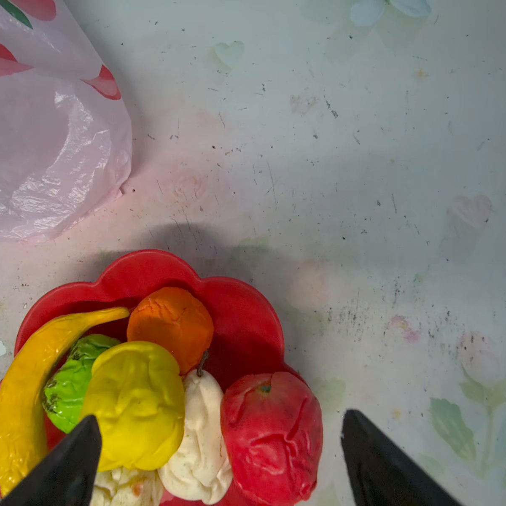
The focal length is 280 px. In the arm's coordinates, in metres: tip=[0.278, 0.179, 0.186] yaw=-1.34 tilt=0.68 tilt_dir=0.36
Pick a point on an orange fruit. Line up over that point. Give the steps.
Orange fruit: at (170, 320)
Going straight down, the gripper lands at: (233, 367)
Gap right in the image ≈ -0.044 m
Gap up in the image ≈ 0.036 m
Image right, in the arm's axes = (cos(yaw), sin(yaw)) = (cos(-1.34), sin(-1.34)) = (0.229, -0.973)
Image up, in the arm's axes = (-sin(yaw), cos(yaw)) = (0.973, 0.229)
Move = gap right × image right + gap up × image up = -0.044 × (0.229, -0.973) + 0.036 × (0.973, 0.229) = (0.025, 0.051) m
New position = tip + move = (0.278, 0.179) + (0.025, 0.051) = (0.303, 0.230) m
Distance to move = √(0.025² + 0.051²) = 0.057 m
Already lined up (within 0.02 m)? 0.057 ≥ 0.02, so no
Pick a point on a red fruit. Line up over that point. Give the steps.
Red fruit: at (272, 427)
Going straight down, the gripper lands at: (233, 367)
Gap right in the image ≈ 0.025 m
Gap up in the image ≈ -0.022 m
Image right, in the arm's axes = (cos(yaw), sin(yaw)) = (cos(-1.34), sin(-1.34)) = (0.229, -0.973)
Image up, in the arm's axes = (-sin(yaw), cos(yaw)) = (0.973, 0.229)
Move = gap right × image right + gap up × image up = 0.025 × (0.229, -0.973) + (-0.022) × (0.973, 0.229) = (-0.016, -0.029) m
New position = tip + move = (0.278, 0.179) + (-0.016, -0.029) = (0.262, 0.150) m
Distance to move = √((-0.016)² + (-0.029)²) = 0.033 m
Already lined up (within 0.02 m)? 0.033 ≥ 0.02, so no
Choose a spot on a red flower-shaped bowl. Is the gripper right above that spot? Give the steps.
Red flower-shaped bowl: at (246, 350)
Going straight down, the gripper lands at: (233, 367)
Gap right in the image ≈ 0.011 m
Gap up in the image ≈ 0.014 m
Image right, in the arm's axes = (cos(yaw), sin(yaw)) = (cos(-1.34), sin(-1.34)) = (0.229, -0.973)
Image up, in the arm's axes = (-sin(yaw), cos(yaw)) = (0.973, 0.229)
Move = gap right × image right + gap up × image up = 0.011 × (0.229, -0.973) + 0.014 × (0.973, 0.229) = (0.016, -0.007) m
New position = tip + move = (0.278, 0.179) + (0.016, -0.007) = (0.294, 0.172) m
Distance to move = √(0.016² + (-0.007)²) = 0.017 m
Lined up (within 0.02 m)? 0.017 < 0.02, so yes
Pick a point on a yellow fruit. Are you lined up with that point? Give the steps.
Yellow fruit: at (134, 396)
Going straight down, the gripper lands at: (233, 367)
Gap right in the image ≈ -0.052 m
Gap up in the image ≈ -0.004 m
Image right, in the arm's axes = (cos(yaw), sin(yaw)) = (cos(-1.34), sin(-1.34)) = (0.229, -0.973)
Image up, in the arm's axes = (-sin(yaw), cos(yaw)) = (0.973, 0.229)
Move = gap right × image right + gap up × image up = -0.052 × (0.229, -0.973) + (-0.004) × (0.973, 0.229) = (-0.016, 0.050) m
New position = tip + move = (0.278, 0.179) + (-0.016, 0.050) = (0.262, 0.229) m
Distance to move = √((-0.016)² + 0.050²) = 0.052 m
Lined up (within 0.02 m)? 0.052 ≥ 0.02, so no
